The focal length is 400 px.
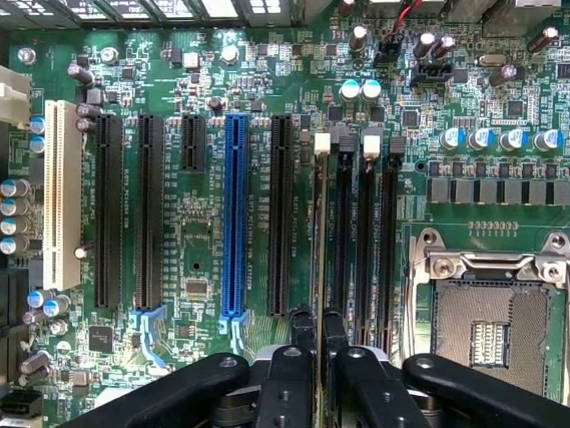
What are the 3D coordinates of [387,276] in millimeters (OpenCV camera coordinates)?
(46, 28, 176)

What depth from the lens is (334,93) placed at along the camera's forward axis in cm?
17.9

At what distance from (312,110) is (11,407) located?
20.2 cm

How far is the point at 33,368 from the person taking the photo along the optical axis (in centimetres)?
18.6

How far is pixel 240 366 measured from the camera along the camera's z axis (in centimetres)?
10.2

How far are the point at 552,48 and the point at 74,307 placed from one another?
0.826 ft

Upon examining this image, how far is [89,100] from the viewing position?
0.610 ft

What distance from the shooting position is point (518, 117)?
0.568 feet

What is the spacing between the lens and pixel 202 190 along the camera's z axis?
0.608ft

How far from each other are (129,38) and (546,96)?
0.632ft

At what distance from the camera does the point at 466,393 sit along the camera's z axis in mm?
91

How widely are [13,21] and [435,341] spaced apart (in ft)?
0.797

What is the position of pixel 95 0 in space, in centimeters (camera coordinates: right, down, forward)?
(-7.9, -9.0, 16.3)

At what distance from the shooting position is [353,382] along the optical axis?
0.313ft

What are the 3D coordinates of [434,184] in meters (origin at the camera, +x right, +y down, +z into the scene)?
(0.065, -0.013, 0.172)

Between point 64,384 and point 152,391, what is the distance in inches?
5.41

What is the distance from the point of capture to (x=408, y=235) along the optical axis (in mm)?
178
